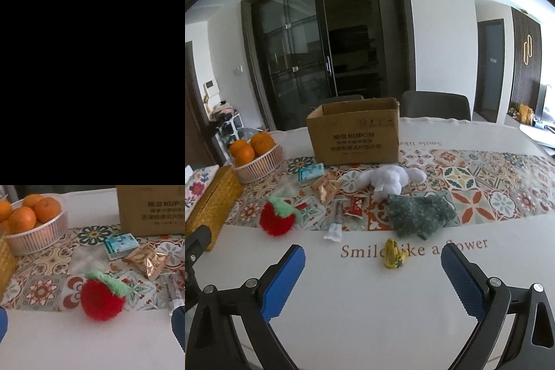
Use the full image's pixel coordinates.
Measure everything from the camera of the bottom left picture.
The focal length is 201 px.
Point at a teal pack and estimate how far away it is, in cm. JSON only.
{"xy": [120, 246], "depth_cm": 44.3}
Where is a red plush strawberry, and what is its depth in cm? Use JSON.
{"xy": [102, 298], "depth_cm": 30.6}
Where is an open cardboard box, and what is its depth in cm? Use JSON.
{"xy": [163, 202], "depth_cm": 42.8}
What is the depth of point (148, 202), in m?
0.435
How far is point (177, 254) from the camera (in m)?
0.426
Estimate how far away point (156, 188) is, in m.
0.410
